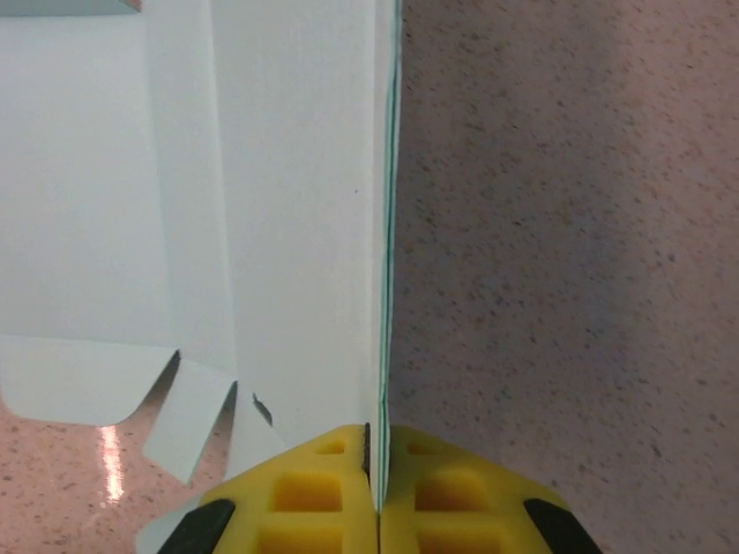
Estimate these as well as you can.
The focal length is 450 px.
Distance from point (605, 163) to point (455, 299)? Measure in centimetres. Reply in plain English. Best guess: 12.0 cm.
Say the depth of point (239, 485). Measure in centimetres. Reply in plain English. Roughly 6.6 cm.
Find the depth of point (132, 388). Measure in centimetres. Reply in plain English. That's 19.9 cm.
